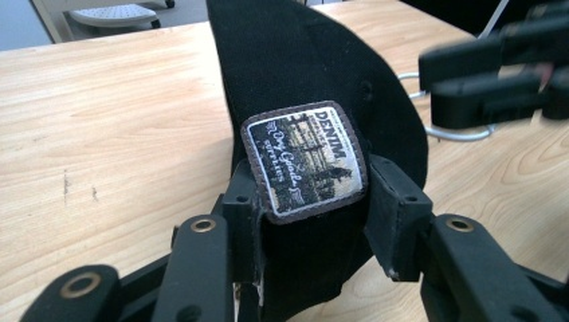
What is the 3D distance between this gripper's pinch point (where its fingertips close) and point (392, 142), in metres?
0.044

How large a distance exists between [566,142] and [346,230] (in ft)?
1.268

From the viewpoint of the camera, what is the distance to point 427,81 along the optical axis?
16.7cm

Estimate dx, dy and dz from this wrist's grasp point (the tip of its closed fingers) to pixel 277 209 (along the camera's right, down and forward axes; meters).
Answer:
(-0.012, 0.007, -0.029)

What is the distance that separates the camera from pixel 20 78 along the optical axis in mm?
347

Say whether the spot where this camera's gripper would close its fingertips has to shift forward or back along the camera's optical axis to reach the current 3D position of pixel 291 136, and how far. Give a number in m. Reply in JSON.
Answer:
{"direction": "back", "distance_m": 0.022}

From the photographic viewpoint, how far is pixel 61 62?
0.377 metres

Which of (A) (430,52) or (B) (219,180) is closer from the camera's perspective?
(A) (430,52)

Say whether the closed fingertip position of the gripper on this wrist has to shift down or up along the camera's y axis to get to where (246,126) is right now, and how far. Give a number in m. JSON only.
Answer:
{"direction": "up", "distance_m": 0.019}

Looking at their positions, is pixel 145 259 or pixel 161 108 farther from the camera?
pixel 161 108

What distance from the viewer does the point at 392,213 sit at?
76 mm

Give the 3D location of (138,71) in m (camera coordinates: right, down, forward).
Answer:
(-0.188, -0.116, 0.374)

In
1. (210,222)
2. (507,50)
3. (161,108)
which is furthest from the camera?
(161,108)

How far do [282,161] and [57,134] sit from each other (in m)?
0.301

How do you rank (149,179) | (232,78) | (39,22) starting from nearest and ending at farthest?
(232,78) → (149,179) → (39,22)

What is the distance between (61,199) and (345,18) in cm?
51.9

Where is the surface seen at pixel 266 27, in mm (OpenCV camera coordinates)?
(-7, -52, 112)

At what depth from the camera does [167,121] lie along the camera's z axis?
31.1cm

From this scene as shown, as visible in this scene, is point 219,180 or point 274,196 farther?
point 219,180

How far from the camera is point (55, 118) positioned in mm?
303

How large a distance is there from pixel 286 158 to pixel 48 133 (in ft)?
1.012

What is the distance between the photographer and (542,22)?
0.149m

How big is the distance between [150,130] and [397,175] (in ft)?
0.901

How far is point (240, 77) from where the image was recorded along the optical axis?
100 mm

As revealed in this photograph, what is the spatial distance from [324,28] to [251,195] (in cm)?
7.7

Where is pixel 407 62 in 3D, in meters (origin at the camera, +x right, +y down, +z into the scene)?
(0.185, -0.150, 0.439)

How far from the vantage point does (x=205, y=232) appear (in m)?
0.065
